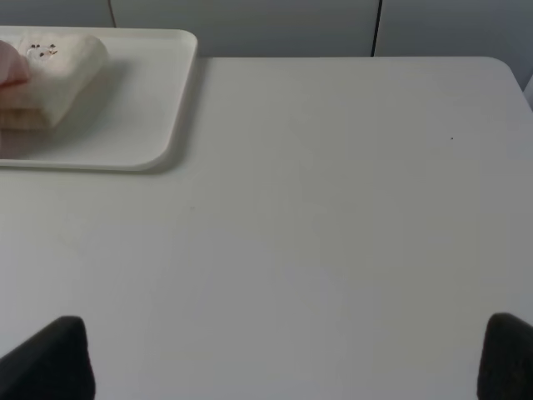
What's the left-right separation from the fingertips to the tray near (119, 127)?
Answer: 15.5 cm to the left
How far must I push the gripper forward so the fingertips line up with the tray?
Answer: About 41.8 cm
